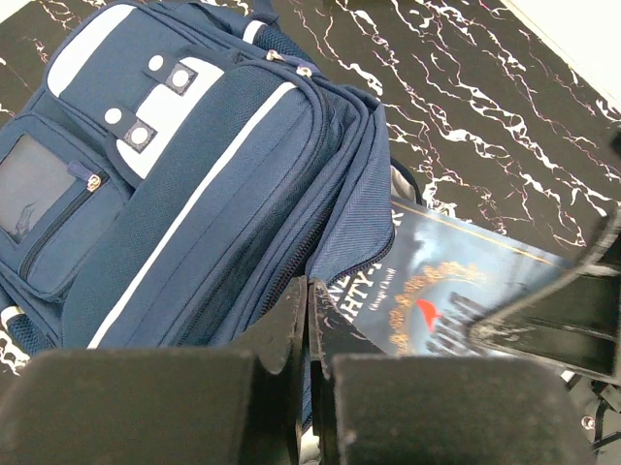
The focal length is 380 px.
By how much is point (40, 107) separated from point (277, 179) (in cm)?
23.3

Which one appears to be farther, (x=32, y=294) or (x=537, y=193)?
(x=537, y=193)

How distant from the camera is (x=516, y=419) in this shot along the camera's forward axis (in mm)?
31

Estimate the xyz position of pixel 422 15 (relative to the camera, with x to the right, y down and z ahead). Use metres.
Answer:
(0.140, -0.280, 0.474)

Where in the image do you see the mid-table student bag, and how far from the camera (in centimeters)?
(195, 195), 19.2 centimeters

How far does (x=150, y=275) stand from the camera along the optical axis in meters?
0.187

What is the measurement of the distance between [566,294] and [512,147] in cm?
29.0

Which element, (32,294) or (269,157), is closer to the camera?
(269,157)

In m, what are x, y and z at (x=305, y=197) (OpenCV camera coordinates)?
(-0.003, -0.018, 0.180)

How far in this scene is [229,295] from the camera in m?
0.183

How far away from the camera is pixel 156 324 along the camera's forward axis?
0.178 meters

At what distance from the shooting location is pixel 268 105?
19.3cm

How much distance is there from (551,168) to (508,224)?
0.092 metres

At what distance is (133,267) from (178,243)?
0.028m

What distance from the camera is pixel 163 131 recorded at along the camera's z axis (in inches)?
9.64

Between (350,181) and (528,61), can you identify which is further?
(528,61)

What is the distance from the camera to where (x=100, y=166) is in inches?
10.89

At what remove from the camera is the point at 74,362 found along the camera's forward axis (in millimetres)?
34
